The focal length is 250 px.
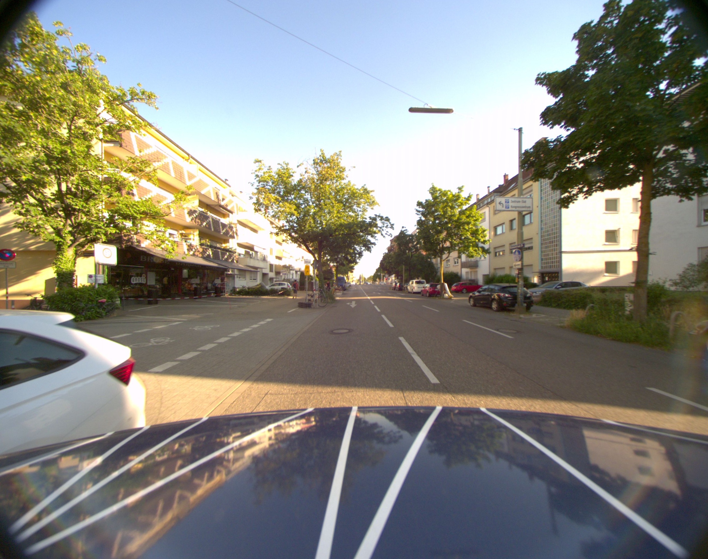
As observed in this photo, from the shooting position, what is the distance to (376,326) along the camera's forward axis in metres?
8.88

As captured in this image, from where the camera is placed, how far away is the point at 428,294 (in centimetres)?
2549

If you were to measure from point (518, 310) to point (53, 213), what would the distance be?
69.5 feet

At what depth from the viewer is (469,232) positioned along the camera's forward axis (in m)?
21.7

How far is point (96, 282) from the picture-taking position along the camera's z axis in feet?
36.5

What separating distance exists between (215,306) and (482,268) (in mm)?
34245

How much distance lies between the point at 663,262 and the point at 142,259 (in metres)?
32.4

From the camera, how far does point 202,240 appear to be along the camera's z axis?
75.0ft

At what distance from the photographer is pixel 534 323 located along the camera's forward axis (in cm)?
985

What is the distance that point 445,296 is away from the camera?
22446 mm

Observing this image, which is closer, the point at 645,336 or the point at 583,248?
the point at 645,336

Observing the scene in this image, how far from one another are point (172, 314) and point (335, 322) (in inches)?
347

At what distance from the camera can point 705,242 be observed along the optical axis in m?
13.3

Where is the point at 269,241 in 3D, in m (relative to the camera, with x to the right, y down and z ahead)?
(-13.95, -6.53, 40.18)

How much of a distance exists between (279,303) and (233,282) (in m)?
13.5

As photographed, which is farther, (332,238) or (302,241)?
(302,241)

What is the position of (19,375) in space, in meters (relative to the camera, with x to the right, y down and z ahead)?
(-1.94, 0.54, 1.44)

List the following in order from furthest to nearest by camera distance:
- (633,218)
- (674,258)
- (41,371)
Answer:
(633,218) → (674,258) → (41,371)

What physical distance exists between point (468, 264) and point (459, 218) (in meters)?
18.5

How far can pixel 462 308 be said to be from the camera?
14.8 meters

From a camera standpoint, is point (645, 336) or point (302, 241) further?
point (302, 241)

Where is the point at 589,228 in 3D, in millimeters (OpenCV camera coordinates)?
(20417, -4670, 21725)

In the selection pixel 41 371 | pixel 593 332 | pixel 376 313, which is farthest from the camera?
pixel 376 313
